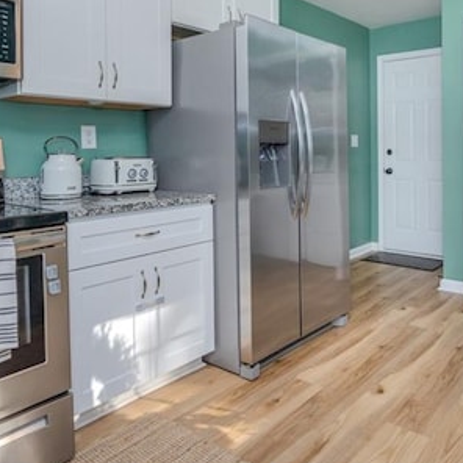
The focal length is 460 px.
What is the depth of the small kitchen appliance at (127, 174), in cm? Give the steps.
Edge pixels: (89, 177), (156, 174)
True span ≈ 34.3 cm
Span in pixels = √((156 - 89)² + (177 - 174)²) = 67 px
Depth = focal length × true span / span in pixels = 460 × 34.3 / 67 = 235.5 cm
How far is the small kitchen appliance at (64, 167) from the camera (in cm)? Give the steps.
Edge pixels: (60, 135), (60, 200)
True span ≈ 30.3 cm
Span in pixels = 200 - 135 = 65 px
Depth = focal length × true span / span in pixels = 460 × 30.3 / 65 = 214.4 cm
